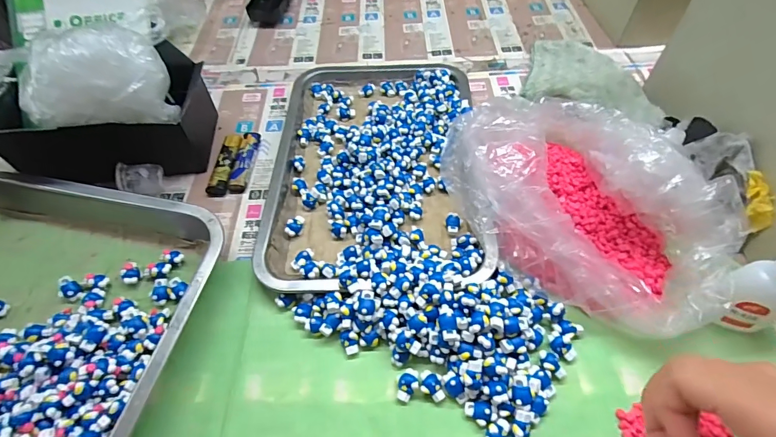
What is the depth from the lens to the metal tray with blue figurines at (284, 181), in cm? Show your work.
Opposite edges: (255, 241), (497, 241)
Real size parallel to the image plane ≈ 25.4 cm
Apparent size = 497 − 255 = 242 px
Focal length ≈ 400 px
Distance from the camera = focal length × real size / apparent size = 400 × 25.4 / 242 = 42.0 cm
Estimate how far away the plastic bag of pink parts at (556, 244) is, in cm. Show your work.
Opposite edges: (442, 152), (738, 265)
Real size parallel to the image plane ≈ 27.0 cm
Apparent size = √((738 − 442)² + (265 − 152)²) = 317 px
Distance from the camera = focal length × real size / apparent size = 400 × 27.0 / 317 = 34.1 cm
